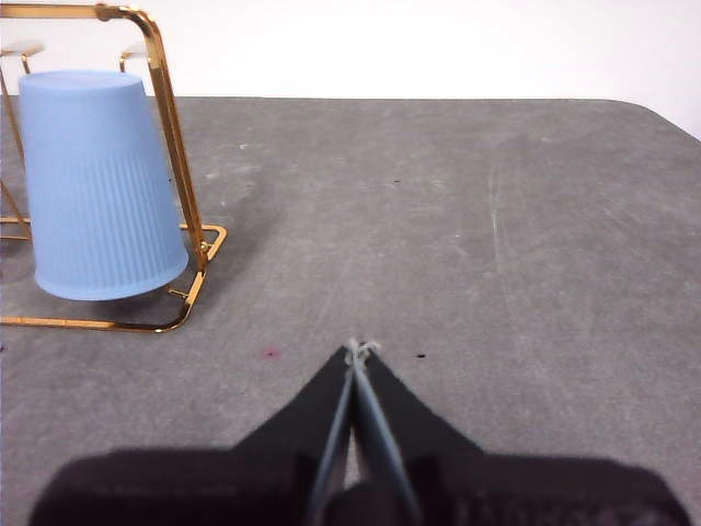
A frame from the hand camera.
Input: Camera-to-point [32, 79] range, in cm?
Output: 23.5 centimetres
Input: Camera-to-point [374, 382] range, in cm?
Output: 10.4 centimetres
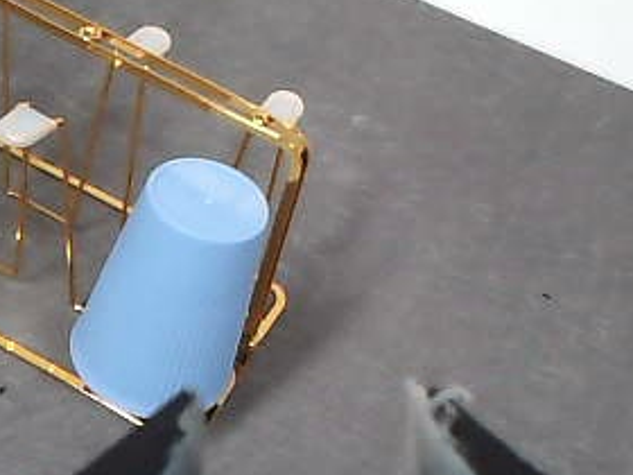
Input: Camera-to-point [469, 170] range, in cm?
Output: 73.2 centimetres
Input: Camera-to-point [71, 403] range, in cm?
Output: 52.3 centimetres
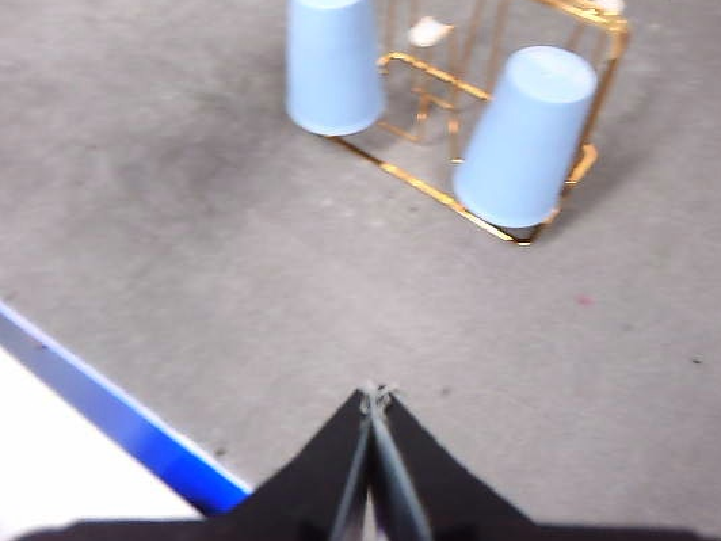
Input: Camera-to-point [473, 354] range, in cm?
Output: 44.9 centimetres
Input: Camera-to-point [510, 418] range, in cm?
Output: 42.4 centimetres
